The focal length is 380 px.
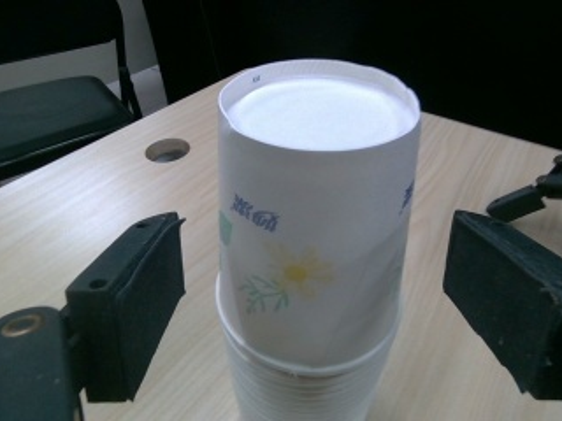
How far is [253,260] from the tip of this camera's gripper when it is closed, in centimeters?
1.8

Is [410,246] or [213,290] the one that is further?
[410,246]

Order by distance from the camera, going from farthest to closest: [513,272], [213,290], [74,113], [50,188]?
1. [74,113]
2. [50,188]
3. [213,290]
4. [513,272]

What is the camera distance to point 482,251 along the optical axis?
0.084 meters

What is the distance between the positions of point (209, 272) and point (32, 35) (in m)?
0.777

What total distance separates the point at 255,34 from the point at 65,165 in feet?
3.142

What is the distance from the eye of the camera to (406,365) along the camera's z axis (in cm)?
23.8

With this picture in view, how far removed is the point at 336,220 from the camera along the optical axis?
10.0cm

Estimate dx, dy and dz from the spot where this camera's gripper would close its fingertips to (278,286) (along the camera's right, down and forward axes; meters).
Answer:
(-0.009, 0.015, 0.001)

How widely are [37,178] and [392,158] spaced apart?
0.402m

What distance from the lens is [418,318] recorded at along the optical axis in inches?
10.37

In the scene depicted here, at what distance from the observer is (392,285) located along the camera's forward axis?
0.123m

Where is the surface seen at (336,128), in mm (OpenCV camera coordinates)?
(15, -22, 104)

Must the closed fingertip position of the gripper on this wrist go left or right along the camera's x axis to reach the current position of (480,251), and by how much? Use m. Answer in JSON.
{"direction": "right", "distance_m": 0.035}

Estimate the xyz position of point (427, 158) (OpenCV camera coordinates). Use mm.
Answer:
(157, -56, 409)

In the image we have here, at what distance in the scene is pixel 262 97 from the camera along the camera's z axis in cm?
12.0

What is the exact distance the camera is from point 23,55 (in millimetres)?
790

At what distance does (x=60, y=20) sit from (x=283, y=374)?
0.916m

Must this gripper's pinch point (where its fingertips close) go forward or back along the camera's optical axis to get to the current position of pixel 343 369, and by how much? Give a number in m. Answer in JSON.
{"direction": "forward", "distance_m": 0.019}

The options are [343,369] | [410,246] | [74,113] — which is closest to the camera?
[343,369]

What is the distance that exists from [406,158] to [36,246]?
32.3 cm

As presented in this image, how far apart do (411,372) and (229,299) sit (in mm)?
155

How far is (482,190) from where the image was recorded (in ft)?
1.206

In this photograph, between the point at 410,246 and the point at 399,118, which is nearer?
the point at 399,118

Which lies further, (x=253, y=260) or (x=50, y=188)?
(x=50, y=188)

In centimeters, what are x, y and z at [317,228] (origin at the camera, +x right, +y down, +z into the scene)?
(1.0, 0.5, 10.1)

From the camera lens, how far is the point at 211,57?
53.60 inches
